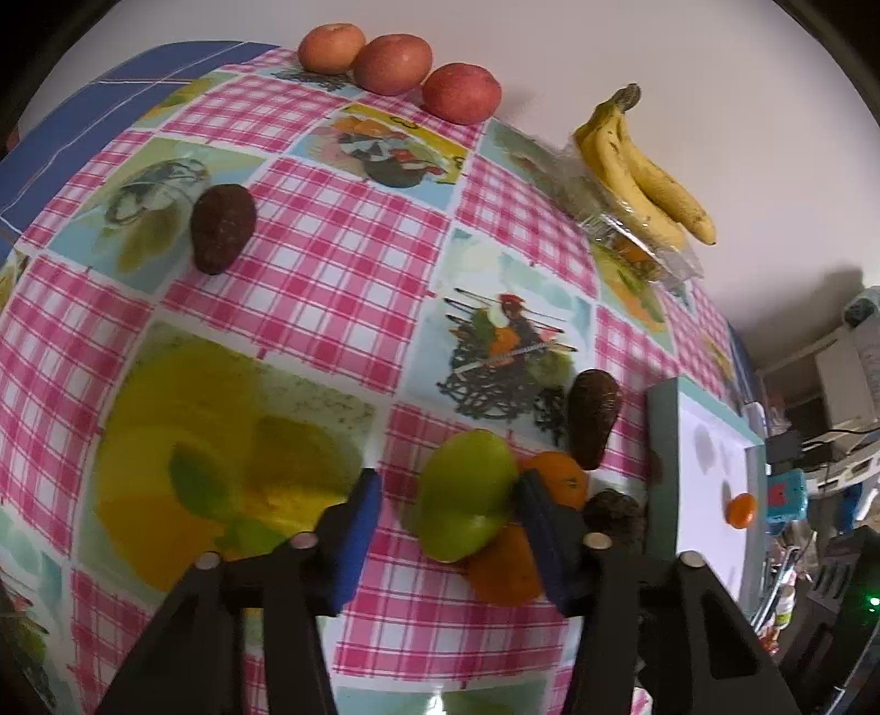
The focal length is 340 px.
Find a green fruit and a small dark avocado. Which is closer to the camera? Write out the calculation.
Green fruit: pixel (466, 482), depth ≈ 11.0 cm
Small dark avocado: pixel (594, 398), depth ≈ 16.7 cm
Compare the depths: 11.0 < 16.7
Closer to the camera: green fruit
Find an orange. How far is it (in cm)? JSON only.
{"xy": [564, 477], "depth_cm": 13.9}
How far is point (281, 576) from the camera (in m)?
0.06
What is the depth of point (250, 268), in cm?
13.4
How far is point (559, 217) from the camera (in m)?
0.27
